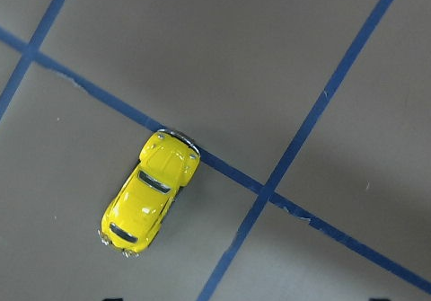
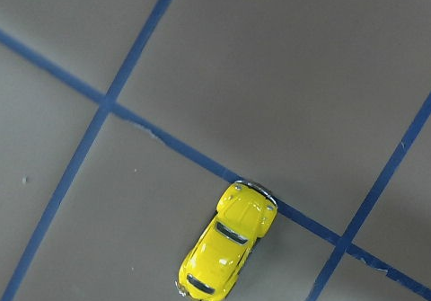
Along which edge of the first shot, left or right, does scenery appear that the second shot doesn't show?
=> Right
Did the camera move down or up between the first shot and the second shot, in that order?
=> Up
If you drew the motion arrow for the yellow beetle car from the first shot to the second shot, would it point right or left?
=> Right
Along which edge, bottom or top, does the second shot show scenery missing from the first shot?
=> Top
